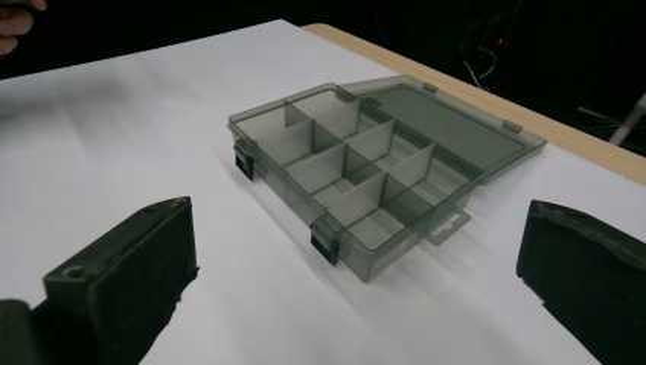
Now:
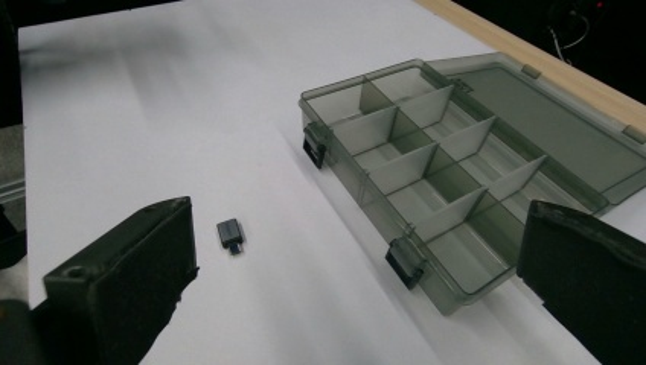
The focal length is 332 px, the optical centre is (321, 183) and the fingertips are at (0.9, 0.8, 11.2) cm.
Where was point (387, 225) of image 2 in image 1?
[309, 215]
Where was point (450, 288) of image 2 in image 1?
[359, 250]
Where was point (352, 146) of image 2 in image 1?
[280, 158]
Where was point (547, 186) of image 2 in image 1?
[446, 172]
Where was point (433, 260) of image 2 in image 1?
[344, 231]
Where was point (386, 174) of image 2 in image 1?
[303, 171]
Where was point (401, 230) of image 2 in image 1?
[318, 213]
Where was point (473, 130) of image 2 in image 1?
[376, 131]
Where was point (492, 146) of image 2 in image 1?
[400, 146]
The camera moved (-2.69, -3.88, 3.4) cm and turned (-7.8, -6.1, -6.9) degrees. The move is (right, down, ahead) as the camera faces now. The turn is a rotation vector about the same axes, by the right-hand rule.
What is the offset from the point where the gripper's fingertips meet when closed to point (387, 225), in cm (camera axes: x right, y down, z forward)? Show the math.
Same point in image 1: (309, 215)
Lens distortion: small
With the camera's turn undone = (309, 215) rotated by (7.8, 6.1, 6.9) degrees = (343, 170)
Shift in y = 170 - 225 = -55 px
Pixels from centre = 170 - 183 = -13 px
Depth = (focal length × move down - pixels from centre × move ahead) / shift = (332 × (-3.88) - (-13) × 3.4) / (-55) = (-1288.16 - (-44.2)) / (-55) = -1243.96 / (-55) = 22.6 cm
Right of the camera = (x - centre x) × depth / focal length = (387 - 321) × 22.6 / 332 = 4.5 cm
Down from the camera = (y - centre y) × depth / focal length = (225 - 183) × 22.6 / 332 = 2.9 cm
From the fingertips = (right, down, depth) - fingertips = (4.5, 2.9, 22.6) - (0.9, 0.8, 11.2) = (3.6, 2.1, 11.4) cm
Between the fingers? no
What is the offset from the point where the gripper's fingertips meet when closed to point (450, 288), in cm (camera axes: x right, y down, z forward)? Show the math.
Same point in image 1: (359, 250)
Lens distortion: small
With the camera's turn undone = (359, 250) rotated by (7.8, 6.1, 6.9) degrees = (389, 211)
Shift in y = 211 - 288 = -77 px
Pixels from centre = 211 - 183 = 28 px
Depth = (focal length × move down - pixels from centre × move ahead) / shift = (332 × (-3.88) - 28 × 3.4) / (-77) = (-1288.16 - 95.2) / (-77) = -1383.36 / (-77) = 18.0 cm
Right of the camera = (x - centre x) × depth / focal length = (450 - 321) × 18.0 / 332 = 7.0 cm
Down from the camera = (y - centre y) × depth / focal length = (288 - 183) × 18.0 / 332 = 5.7 cm
From the fingertips = (right, down, depth) - fingertips = (7.0, 5.7, 18.0) - (0.9, 0.8, 11.2) = (6.1, 4.9, 6.8) cm
Between the fingers? no
